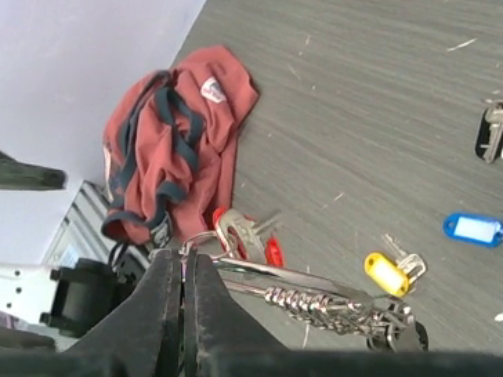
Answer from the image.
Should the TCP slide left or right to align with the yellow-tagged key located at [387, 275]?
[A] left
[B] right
[B] right
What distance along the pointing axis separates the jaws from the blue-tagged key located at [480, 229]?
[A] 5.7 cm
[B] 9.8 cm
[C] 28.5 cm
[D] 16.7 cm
[D] 16.7 cm
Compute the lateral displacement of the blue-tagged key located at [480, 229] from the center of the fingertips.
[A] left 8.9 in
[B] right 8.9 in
[B] right 8.9 in
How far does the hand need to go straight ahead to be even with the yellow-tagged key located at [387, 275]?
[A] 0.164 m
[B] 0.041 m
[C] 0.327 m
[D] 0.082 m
[A] 0.164 m
